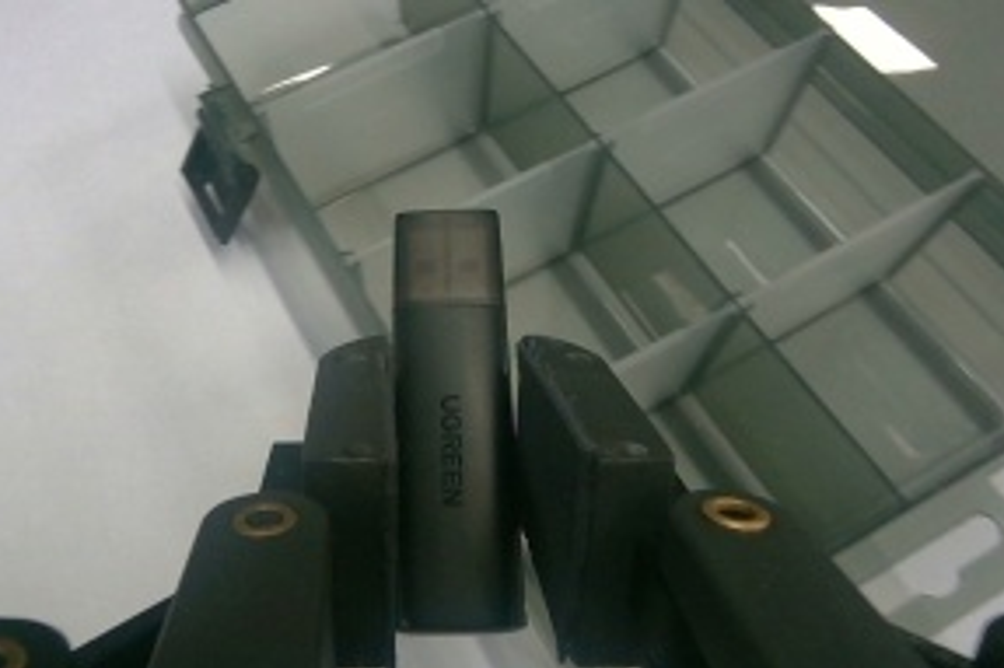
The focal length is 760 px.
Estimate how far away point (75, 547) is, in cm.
18.2
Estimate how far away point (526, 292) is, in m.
0.200
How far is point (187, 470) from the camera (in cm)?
18.8
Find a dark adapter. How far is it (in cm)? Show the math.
Pixel: (456, 428)
Endpoints: (452, 211), (462, 630)
Size in the image = √((462 - 452)² + (630 - 211)²) = 419 px
True size ≈ 5.6 cm
Depth = focal length × true size / size in the image = 760 × 5.6 / 419 = 10.2 cm
